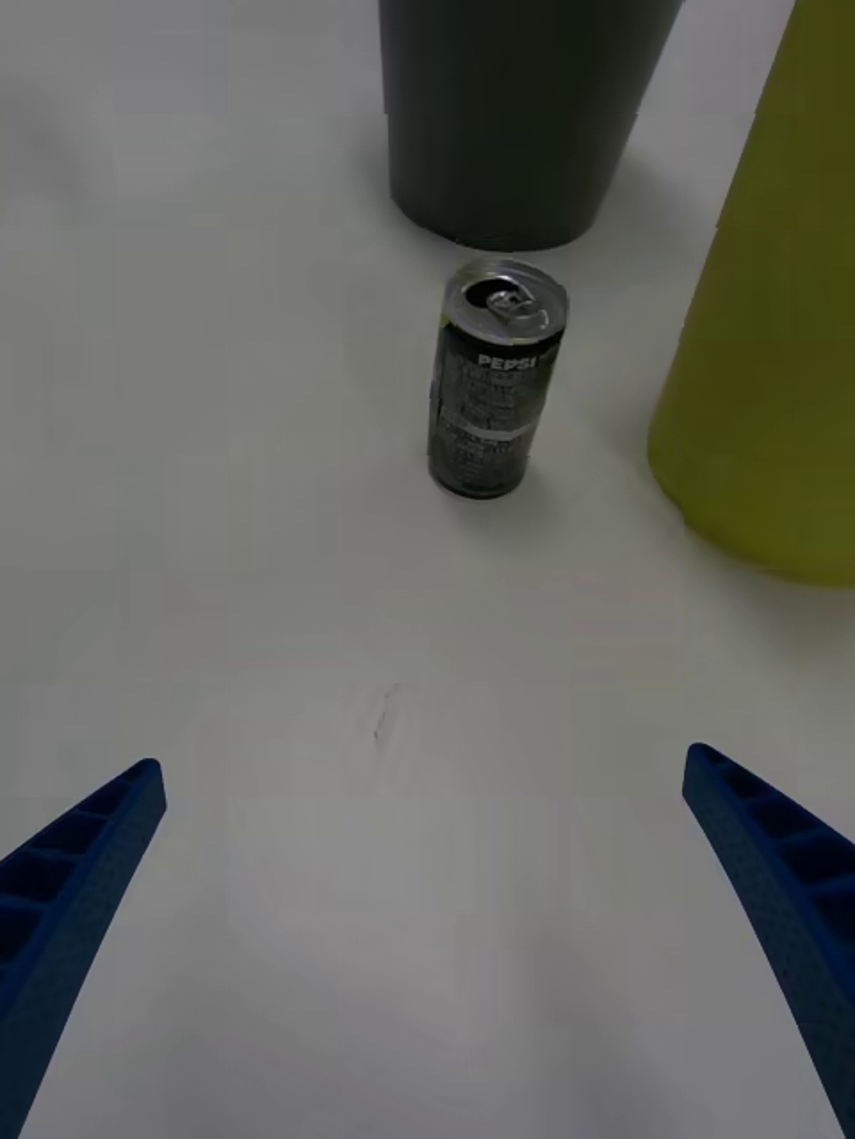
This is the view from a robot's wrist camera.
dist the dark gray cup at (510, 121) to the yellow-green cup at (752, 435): 24.2 centimetres
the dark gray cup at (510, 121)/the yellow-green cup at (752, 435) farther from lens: the dark gray cup
